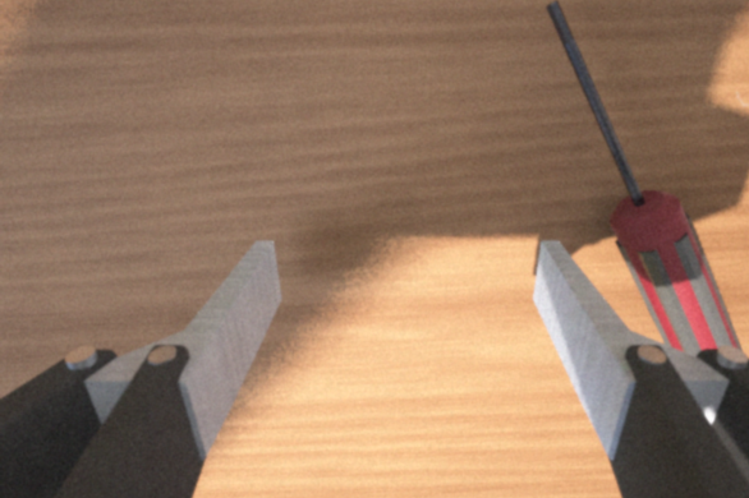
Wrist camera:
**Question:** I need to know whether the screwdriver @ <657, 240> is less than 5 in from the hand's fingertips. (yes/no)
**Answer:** yes

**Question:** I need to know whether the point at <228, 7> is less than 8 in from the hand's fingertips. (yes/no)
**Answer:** yes

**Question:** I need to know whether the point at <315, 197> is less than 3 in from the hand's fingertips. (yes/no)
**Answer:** yes

